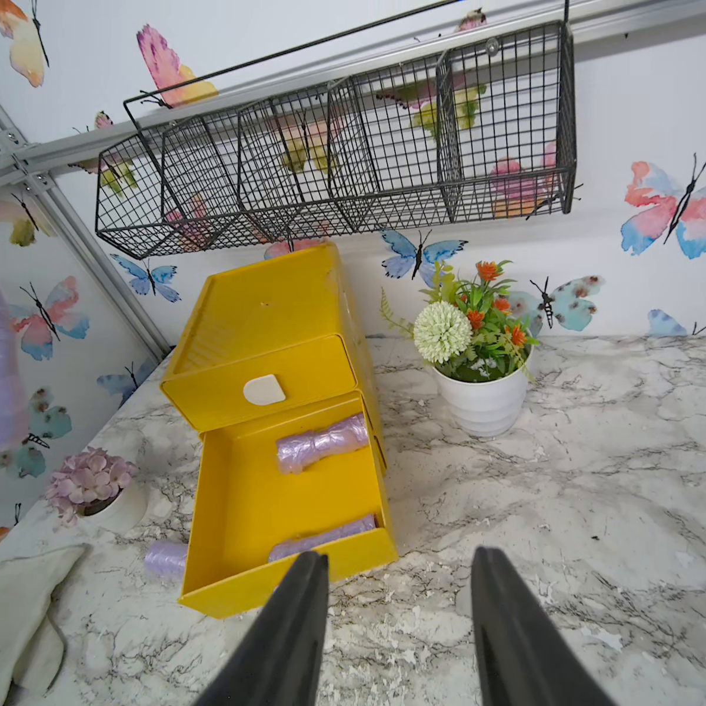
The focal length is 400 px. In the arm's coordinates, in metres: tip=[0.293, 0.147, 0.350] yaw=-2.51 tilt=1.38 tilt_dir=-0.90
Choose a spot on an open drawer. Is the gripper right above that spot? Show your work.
Open drawer: at (249, 489)
Going straight down, the gripper lands: below the picture
Offset right in the picture ≈ -0.221 m
Offset up in the picture ≈ 0.220 m
Picture right, in the arm's axes = (cos(yaw), sin(yaw)) = (cos(-2.51), sin(-2.51)) = (-0.807, -0.590)
Picture up, in the arm's axes = (-sin(yaw), cos(yaw)) = (0.590, -0.807)
Move = offset right × picture right + offset up × picture up = -0.221 × (-0.807, -0.590) + 0.220 × (0.590, -0.807) = (0.308, -0.047) m
Target = tip + move = (0.293, 0.147) + (0.308, -0.047) = (0.601, 0.100) m
Distance to move = √(0.308² + (-0.047)²) = 0.312 m
Lined up (within 0.02 m)? 0.312 ≥ 0.02, so no
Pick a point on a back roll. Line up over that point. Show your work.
Back roll: at (322, 443)
Going straight down, the gripper lands: below the picture
Offset right in the picture ≈ -0.127 m
Offset up in the picture ≈ 0.242 m
Picture right, in the arm's axes = (cos(yaw), sin(yaw)) = (cos(-2.51), sin(-2.51)) = (-0.807, -0.590)
Picture up, in the arm's axes = (-sin(yaw), cos(yaw)) = (0.590, -0.807)
Move = offset right × picture right + offset up × picture up = -0.127 × (-0.807, -0.590) + 0.242 × (0.590, -0.807) = (0.245, -0.120) m
Target = tip + move = (0.293, 0.147) + (0.245, -0.120) = (0.538, 0.027) m
Distance to move = √(0.245² + (-0.120)²) = 0.273 m
Already lined up (within 0.02 m)? 0.273 ≥ 0.02, so no
